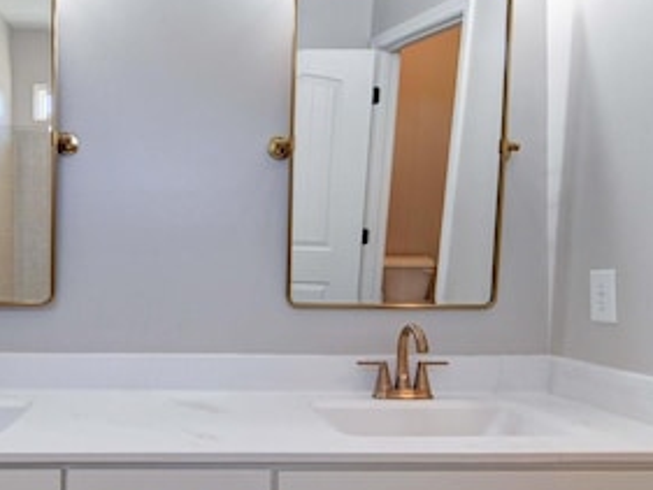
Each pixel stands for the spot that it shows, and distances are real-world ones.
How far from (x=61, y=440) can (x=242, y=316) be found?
629 mm

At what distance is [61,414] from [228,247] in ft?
1.89

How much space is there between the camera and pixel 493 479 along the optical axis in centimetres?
122

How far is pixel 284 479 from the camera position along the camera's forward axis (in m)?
1.15

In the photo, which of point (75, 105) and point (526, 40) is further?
point (526, 40)

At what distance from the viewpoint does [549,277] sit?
6.12ft

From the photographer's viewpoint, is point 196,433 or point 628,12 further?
point 628,12

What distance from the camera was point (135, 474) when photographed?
3.58 ft

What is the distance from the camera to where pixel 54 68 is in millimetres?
1548

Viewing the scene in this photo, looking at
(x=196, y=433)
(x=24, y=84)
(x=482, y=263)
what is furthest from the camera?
(x=482, y=263)

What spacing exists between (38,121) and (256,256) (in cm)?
63

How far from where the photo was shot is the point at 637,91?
5.20ft

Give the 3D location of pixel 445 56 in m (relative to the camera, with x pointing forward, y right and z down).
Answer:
(1.79, 0.27, -0.46)

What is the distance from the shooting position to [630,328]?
62.2 inches

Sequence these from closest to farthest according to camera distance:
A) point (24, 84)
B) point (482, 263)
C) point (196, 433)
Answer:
point (196, 433)
point (24, 84)
point (482, 263)

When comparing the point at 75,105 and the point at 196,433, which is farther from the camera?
the point at 75,105

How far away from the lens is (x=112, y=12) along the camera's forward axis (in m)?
1.61

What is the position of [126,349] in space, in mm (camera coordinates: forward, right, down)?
(1592, -493, 258)

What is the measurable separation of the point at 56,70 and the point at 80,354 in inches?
27.4

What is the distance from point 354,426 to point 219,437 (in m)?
0.46

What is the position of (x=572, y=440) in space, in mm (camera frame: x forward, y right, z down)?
(1336, 426, 355)

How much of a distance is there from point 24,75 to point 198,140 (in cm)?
45

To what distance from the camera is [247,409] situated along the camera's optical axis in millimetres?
1508
